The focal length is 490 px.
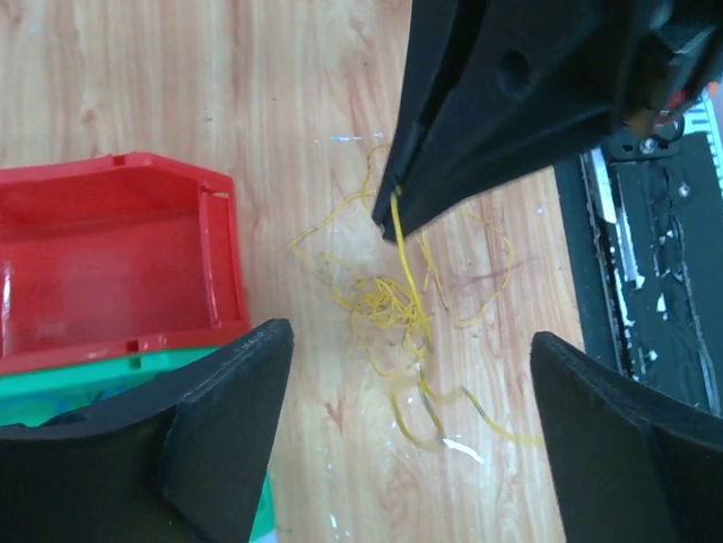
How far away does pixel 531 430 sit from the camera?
1.197 ft

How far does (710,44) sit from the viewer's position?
100 millimetres

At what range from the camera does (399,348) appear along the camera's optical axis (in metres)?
0.372

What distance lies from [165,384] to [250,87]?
0.355 meters

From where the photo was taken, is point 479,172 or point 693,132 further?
point 693,132

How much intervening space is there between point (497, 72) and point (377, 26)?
14.22 inches

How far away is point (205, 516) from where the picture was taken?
0.094m

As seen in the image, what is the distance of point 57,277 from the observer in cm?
37.0

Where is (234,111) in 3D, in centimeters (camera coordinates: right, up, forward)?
(-10.0, 12.7, 40.1)

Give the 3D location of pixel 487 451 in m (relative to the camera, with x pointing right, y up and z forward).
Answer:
(0.096, -0.137, 0.361)

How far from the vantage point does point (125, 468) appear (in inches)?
2.69

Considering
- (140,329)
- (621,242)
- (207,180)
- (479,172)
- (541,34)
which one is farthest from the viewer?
(621,242)

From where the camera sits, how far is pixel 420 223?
0.511 feet

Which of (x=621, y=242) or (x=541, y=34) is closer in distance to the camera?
(x=541, y=34)

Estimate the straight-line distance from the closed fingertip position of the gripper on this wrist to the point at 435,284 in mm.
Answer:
239

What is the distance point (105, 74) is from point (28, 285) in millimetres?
172

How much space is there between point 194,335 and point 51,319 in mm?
131

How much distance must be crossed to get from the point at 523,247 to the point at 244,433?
1.068ft

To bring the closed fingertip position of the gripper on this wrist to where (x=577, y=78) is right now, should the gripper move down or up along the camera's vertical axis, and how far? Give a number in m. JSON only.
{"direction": "up", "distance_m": 0.071}

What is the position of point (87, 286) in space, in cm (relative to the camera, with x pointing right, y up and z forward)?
(-19.5, -1.1, 37.0)

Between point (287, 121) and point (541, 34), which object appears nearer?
point (541, 34)

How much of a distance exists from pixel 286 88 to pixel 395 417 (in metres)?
0.276

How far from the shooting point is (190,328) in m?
0.367

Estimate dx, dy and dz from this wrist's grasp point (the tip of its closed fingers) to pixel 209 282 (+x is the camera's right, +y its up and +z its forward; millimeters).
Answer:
(-113, 13, 181)

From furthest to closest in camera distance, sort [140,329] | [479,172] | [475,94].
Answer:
[140,329], [479,172], [475,94]

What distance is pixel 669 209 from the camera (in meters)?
0.399

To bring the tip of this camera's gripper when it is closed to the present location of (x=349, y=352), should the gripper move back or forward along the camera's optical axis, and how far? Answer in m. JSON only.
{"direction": "forward", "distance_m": 0.222}
